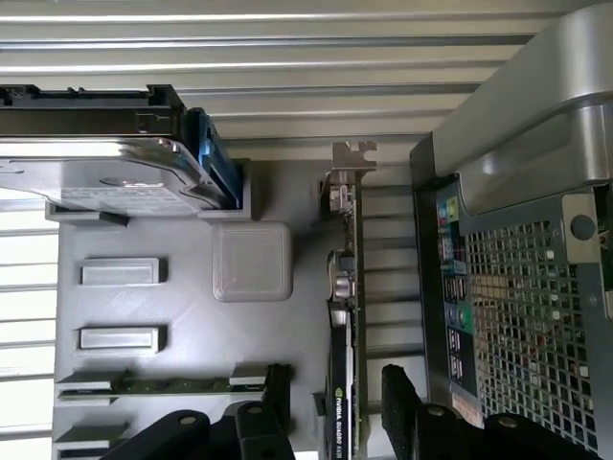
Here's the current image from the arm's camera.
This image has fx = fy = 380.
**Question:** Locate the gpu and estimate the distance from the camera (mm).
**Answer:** (342, 278), 203 mm

